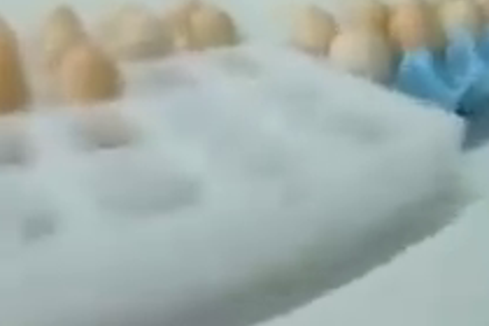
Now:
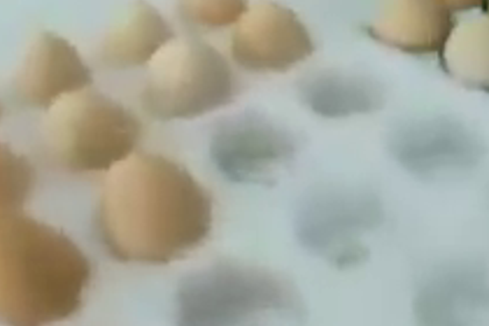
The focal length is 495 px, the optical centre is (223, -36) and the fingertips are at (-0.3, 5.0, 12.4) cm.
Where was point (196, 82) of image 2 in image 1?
[147, 43]
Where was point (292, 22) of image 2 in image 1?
[227, 22]
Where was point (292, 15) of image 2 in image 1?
[229, 20]
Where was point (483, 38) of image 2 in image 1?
[363, 43]
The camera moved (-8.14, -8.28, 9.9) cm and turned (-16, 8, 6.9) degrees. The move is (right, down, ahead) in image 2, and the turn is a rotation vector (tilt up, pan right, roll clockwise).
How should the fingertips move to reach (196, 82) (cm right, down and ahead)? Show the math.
Same point in image 1: (147, 43)
Lens distortion: small
With the camera's turn undone = (147, 43) rotated by (16, -8, -6.9) degrees = (77, -83)
Parallax in y = -83 - 82 = -165 px
Pixels from centre = -83 - (-36) = -47 px
Depth = (focal length * move down - pixels from centre * move ahead) / parallax = (495 * (-8.28) - (-47) * 9.9) / (-165) = (-4098.6 - (-465.3)) / (-165) = -3633.3 / (-165) = 22.0 cm
Right of the camera = (x - centre x) * depth / focal length = (196 - 223) * 22.0 / 495 = -1.2 cm
Down from the camera = (y - centre y) * depth / focal length = (82 - (-36)) * 22.0 / 495 = 5.2 cm
From the fingertips = (right, down, depth) - fingertips = (-1.2, 5.2, 22.0) - (-0.3, 5.0, 12.4) = (-0.9, 0.2, 9.6) cm
Between the fingers? no
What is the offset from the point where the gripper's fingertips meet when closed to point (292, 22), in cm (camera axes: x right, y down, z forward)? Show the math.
Same point in image 1: (227, 22)
Lens distortion: small
With the camera's turn undone = (227, 22) rotated by (16, -8, -6.9) degrees = (156, -114)
Parallax in x = 156 - 292 = -136 px
Pixels from centre = 156 - 223 = -67 px
Depth = (focal length * move right - pixels from centre * move ahead) / parallax = (495 * (-8.14) - (-67) * 9.9) / (-136) = (-4029.3 - (-663.3)) / (-136) = -3366 / (-136) = 24.8 cm
Right of the camera = (x - centre x) * depth / focal length = (292 - 223) * 24.8 / 495 = 3.5 cm
Down from the camera = (y - centre y) * depth / focal length = (22 - (-36)) * 24.8 / 495 = 2.9 cm
From the fingertips = (right, down, depth) - fingertips = (3.5, 2.9, 24.8) - (-0.3, 5.0, 12.4) = (3.8, -2.1, 12.4) cm
Between the fingers? no
